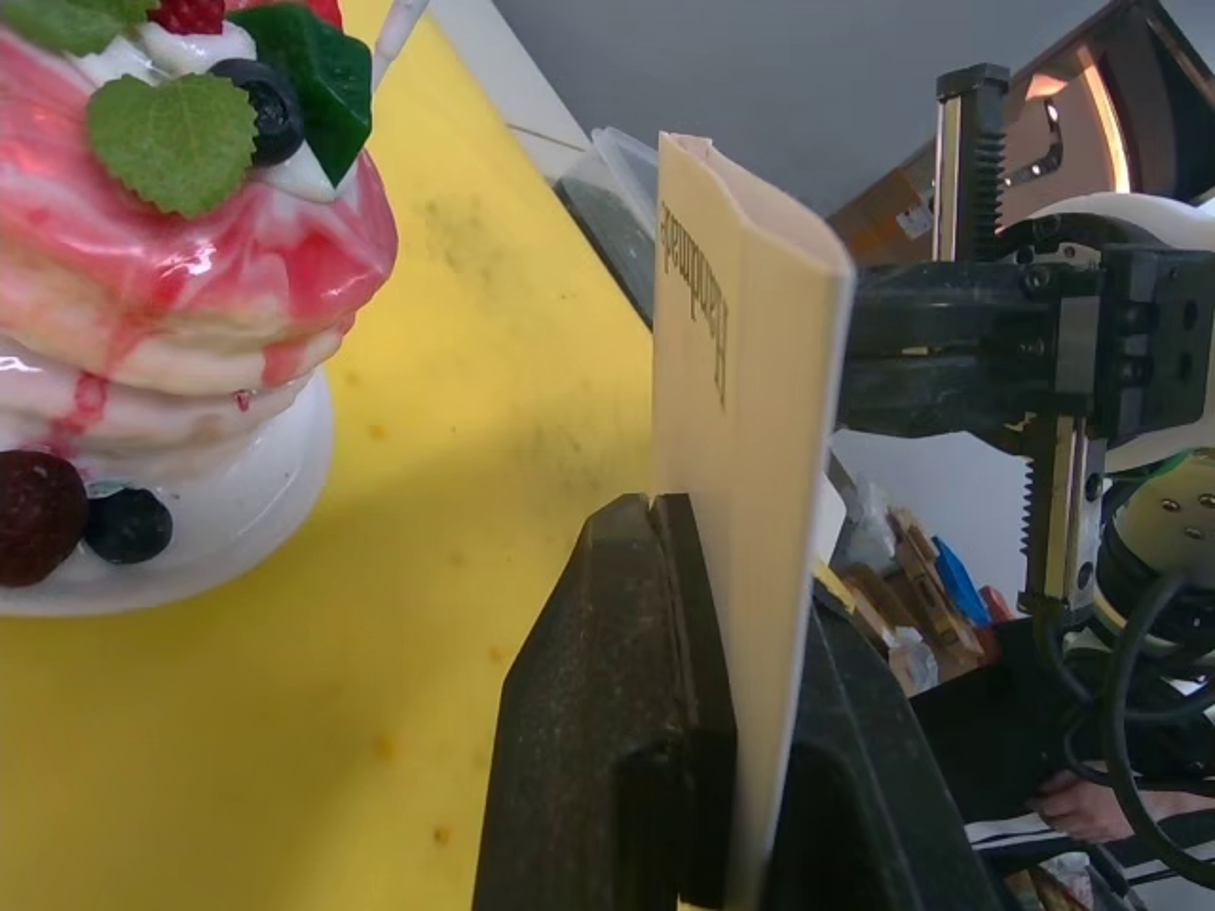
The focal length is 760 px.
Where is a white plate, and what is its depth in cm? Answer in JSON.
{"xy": [234, 513], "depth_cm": 14.3}
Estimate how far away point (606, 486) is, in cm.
28.4
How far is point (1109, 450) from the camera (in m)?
0.15
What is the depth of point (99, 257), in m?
0.09
